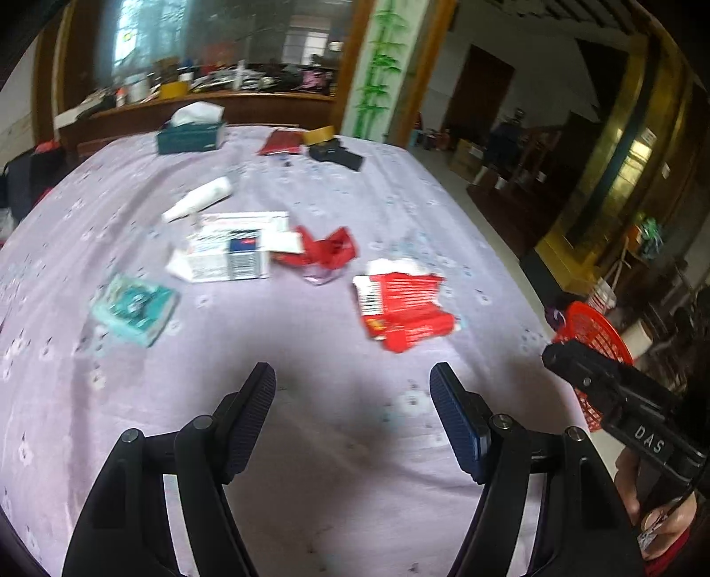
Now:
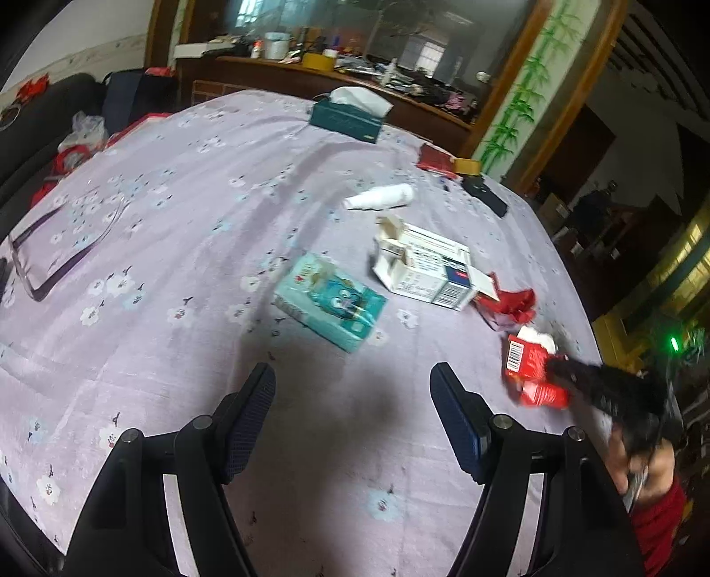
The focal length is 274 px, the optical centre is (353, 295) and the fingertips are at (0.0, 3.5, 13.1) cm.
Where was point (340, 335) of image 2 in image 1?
[128, 334]
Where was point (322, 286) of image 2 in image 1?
[121, 298]
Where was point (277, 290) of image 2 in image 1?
[92, 312]
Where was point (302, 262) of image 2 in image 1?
[111, 284]
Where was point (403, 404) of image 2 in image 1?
[192, 383]
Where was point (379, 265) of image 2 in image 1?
[174, 262]
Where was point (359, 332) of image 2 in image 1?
[141, 327]
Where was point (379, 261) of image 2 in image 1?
[175, 259]
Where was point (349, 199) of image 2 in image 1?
[165, 214]
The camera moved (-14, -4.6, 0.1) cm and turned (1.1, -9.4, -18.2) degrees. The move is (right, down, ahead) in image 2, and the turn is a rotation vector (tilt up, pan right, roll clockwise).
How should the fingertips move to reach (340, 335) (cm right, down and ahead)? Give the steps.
Match in image 1: (128, 334)
Lens distortion: too large to triangulate
Depth: about 19.0 cm
Right of the camera = (x - centre x) * depth / focal length = (340 - 353) * 19.0 / 274 = -0.9 cm
Down from the camera = (y - centre y) * depth / focal length = (335 - 295) * 19.0 / 274 = 2.8 cm
From the fingertips = (right, down, depth) - fingertips = (-0.9, 2.8, 19.0) - (0.0, 3.5, 13.1) = (-0.9, -0.7, 5.9) cm
Between the fingers? no
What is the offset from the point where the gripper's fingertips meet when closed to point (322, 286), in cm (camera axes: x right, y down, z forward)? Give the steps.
Match in image 1: (121, 298)
Lens distortion: too large to triangulate
Depth: about 20.6 cm
Right of the camera = (x - centre x) * depth / focal length = (322 - 353) * 20.6 / 274 = -2.3 cm
Down from the camera = (y - centre y) * depth / focal length = (286 - 295) * 20.6 / 274 = -0.7 cm
From the fingertips = (right, down, depth) - fingertips = (-2.3, -0.7, 20.6) - (0.0, 3.5, 13.1) = (-2.3, -4.2, 7.5) cm
Between the fingers? no
